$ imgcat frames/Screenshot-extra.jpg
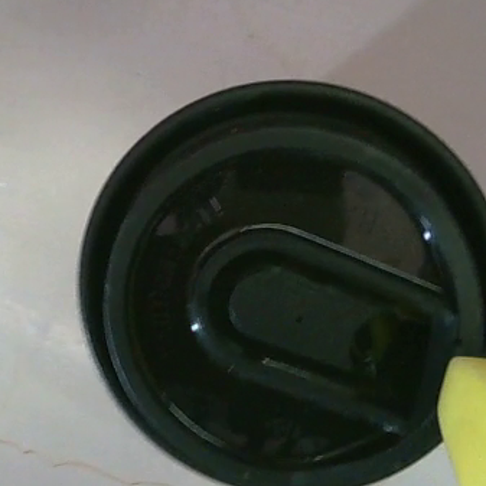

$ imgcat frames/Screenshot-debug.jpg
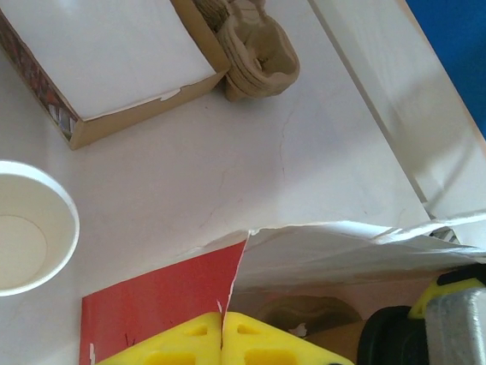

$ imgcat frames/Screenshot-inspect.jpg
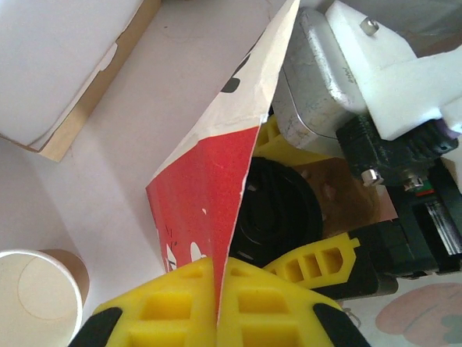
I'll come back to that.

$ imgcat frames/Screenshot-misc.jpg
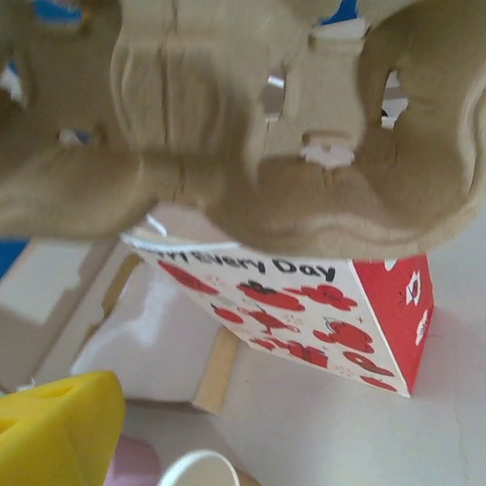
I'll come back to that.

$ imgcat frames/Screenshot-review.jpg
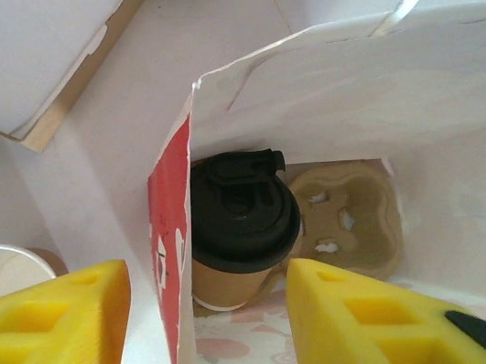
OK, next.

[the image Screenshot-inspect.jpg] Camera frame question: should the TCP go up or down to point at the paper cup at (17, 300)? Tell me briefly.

Needs to go down.

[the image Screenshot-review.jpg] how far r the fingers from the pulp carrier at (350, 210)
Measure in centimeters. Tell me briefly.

About 29.7 centimeters straight-line.

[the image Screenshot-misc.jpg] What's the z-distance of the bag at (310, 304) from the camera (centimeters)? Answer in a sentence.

It's roughly 29.7 centimeters from the lens.

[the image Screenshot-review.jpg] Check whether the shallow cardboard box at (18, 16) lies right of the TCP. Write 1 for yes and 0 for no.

0

